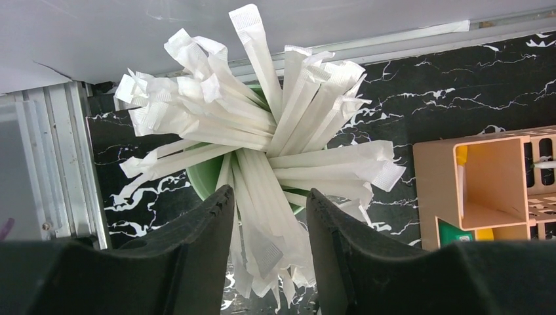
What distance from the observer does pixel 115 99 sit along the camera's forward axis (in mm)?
372

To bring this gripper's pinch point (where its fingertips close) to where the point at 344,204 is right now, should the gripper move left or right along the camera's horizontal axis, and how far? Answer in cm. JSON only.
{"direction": "right", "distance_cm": 4.1}

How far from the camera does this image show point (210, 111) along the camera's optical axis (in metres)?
0.150

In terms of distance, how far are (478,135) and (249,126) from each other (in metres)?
0.304

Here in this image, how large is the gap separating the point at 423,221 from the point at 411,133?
0.110m

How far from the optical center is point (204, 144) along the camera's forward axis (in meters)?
0.207

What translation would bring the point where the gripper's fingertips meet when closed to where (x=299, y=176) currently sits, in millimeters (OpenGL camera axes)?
(21, 6, -53)

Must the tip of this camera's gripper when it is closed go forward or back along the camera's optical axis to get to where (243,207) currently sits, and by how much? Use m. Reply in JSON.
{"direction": "forward", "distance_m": 0.036}

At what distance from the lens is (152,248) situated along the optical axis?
0.236ft

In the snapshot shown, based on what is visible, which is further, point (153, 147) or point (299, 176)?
point (153, 147)

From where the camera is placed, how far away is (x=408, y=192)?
35.6 centimetres

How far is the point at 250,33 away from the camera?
5.67 inches

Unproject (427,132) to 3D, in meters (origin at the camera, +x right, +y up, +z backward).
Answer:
(0.192, 0.034, -0.350)

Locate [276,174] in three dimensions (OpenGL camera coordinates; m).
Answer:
(0.003, -0.012, -0.225)

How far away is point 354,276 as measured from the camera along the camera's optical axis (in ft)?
0.205

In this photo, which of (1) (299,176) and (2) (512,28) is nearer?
(1) (299,176)

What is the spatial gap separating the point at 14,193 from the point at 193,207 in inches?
9.88

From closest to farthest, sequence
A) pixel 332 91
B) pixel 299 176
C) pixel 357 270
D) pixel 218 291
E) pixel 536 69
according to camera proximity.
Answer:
pixel 357 270, pixel 218 291, pixel 332 91, pixel 299 176, pixel 536 69

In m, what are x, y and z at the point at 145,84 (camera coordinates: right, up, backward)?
(-0.064, 0.038, -0.141)

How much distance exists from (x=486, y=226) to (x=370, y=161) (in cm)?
20.3

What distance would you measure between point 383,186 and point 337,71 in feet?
0.204

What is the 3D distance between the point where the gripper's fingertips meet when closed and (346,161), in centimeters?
5.1

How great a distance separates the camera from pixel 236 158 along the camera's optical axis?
0.774 feet

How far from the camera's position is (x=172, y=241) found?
0.079m

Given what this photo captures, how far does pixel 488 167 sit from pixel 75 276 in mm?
370

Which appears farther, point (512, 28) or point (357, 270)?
point (512, 28)

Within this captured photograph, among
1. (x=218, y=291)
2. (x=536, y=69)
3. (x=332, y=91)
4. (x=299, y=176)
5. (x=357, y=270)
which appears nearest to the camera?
(x=357, y=270)
